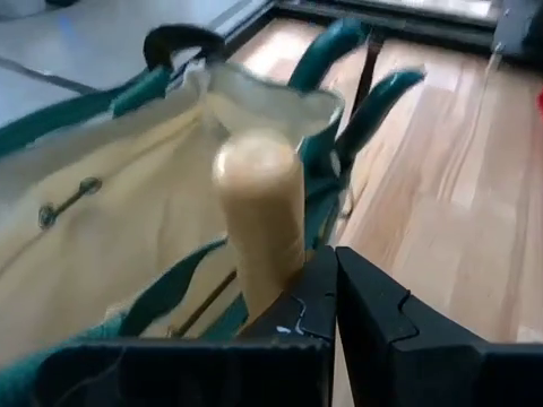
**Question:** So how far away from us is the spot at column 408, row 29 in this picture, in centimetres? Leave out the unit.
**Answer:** 47.5

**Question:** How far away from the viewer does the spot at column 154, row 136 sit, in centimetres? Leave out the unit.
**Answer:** 19.0

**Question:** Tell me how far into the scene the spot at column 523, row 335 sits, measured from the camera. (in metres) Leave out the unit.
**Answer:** 0.225

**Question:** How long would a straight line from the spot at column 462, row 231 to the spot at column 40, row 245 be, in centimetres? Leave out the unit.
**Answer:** 27.9

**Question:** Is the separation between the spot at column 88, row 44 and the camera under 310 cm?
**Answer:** Yes

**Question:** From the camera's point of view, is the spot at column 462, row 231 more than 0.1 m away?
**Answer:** Yes

